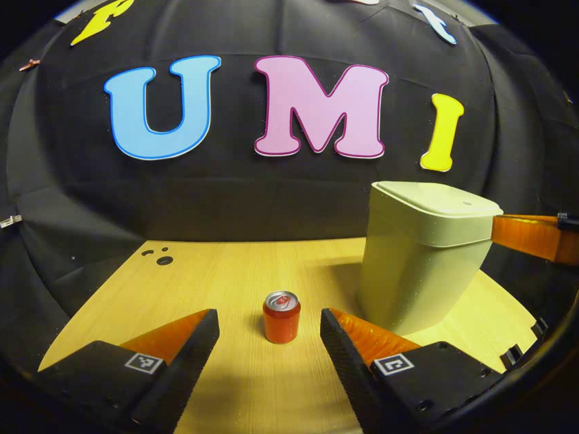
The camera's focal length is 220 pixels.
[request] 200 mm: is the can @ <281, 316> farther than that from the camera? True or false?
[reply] True.
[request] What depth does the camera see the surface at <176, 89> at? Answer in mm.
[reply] 408 mm.
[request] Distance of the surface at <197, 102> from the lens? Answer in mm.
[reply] 438 mm.
